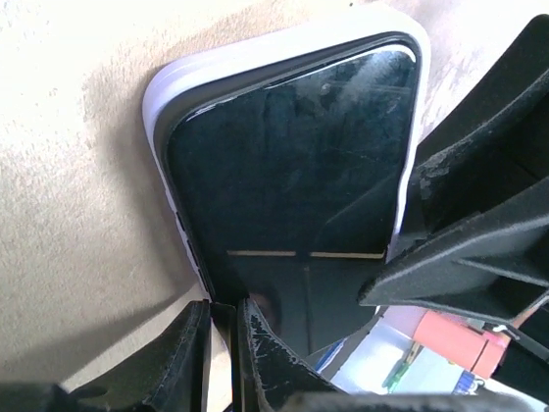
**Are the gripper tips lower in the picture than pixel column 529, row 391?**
no

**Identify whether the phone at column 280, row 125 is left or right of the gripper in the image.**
right

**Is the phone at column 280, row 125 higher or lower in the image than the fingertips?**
higher

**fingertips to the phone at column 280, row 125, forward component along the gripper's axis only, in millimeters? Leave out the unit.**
16

